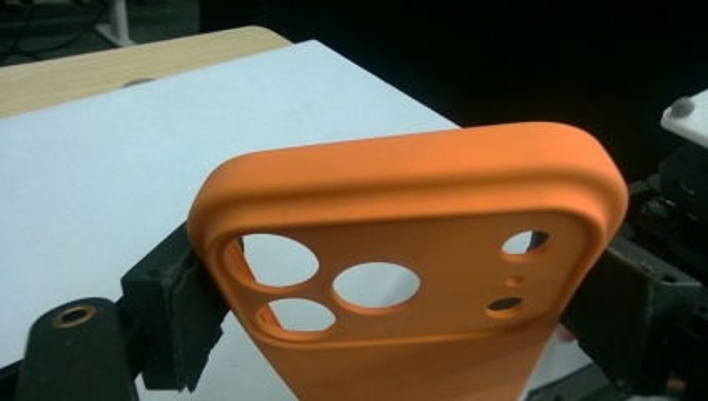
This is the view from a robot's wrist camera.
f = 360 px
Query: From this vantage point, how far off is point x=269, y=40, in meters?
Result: I'd say 0.525 m.
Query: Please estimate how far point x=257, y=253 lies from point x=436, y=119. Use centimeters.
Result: 31.9 cm
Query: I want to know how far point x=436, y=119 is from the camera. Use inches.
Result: It's about 18.6 in away.
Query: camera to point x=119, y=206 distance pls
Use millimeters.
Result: Looks like 237 mm.
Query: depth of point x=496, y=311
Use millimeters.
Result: That's 77 mm.
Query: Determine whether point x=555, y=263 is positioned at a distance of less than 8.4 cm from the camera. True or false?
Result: true
